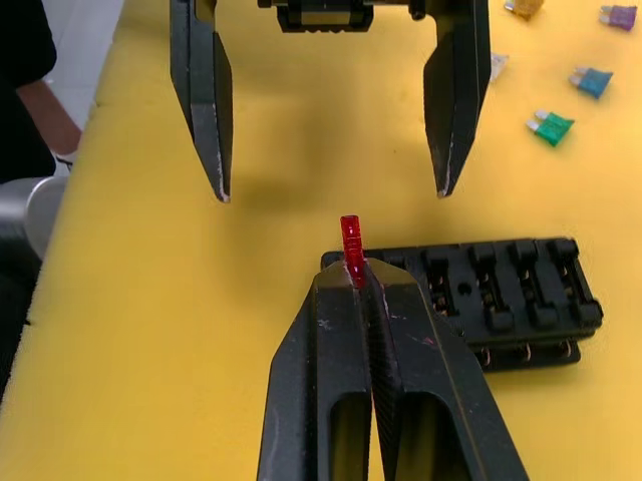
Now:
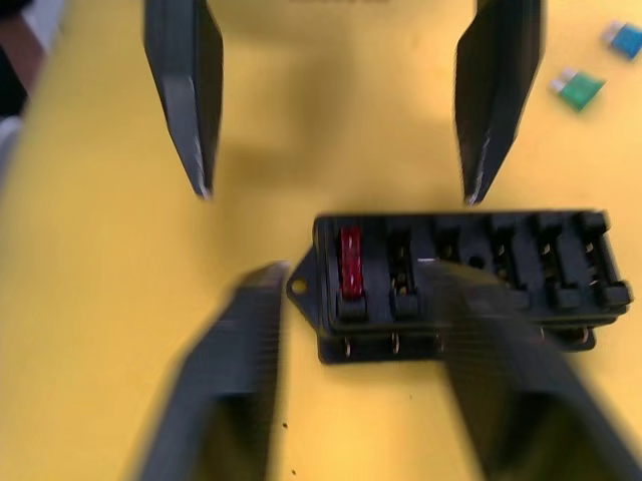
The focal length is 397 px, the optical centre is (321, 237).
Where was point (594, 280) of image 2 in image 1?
[570, 299]
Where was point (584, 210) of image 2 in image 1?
[557, 238]
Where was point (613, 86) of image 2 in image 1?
[583, 124]
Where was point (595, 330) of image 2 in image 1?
[578, 344]
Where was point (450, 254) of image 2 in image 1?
[442, 282]
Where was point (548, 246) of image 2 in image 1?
[527, 271]
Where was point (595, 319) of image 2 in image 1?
[573, 334]
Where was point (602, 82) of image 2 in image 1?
[572, 121]
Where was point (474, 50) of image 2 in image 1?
moved
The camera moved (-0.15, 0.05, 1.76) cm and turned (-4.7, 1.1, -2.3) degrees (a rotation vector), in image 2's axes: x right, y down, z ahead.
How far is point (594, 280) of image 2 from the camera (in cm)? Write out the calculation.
Match in image 1: (570, 299)
Lens distortion: small
With the camera's turn undone = (570, 299) rotated by (4.7, -1.1, 2.3) degrees = (555, 275)
Shift in x = 555 - 594 = -39 px
Pixels from centre = 555 - 321 = 234 px
Depth = (focal length * move right - pixels from centre * move ahead) / shift = (397 * (-0.15) - 234 * 1.76) / (-39) = (-59.55 - 411.84) / (-39) = -471.39 / (-39) = 12.1 cm
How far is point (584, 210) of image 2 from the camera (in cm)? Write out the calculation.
Match in image 1: (557, 238)
Lens distortion: small
With the camera's turn undone = (557, 238) rotated by (4.7, -1.1, 2.3) degrees = (548, 215)
Shift in x = 548 - 584 = -36 px
Pixels from centre = 548 - 321 = 227 px
Depth = (focal length * move right - pixels from centre * move ahead) / shift = (397 * (-0.15) - 227 * 1.76) / (-36) = (-59.55 - 399.52) / (-36) = -459.07 / (-36) = 12.8 cm
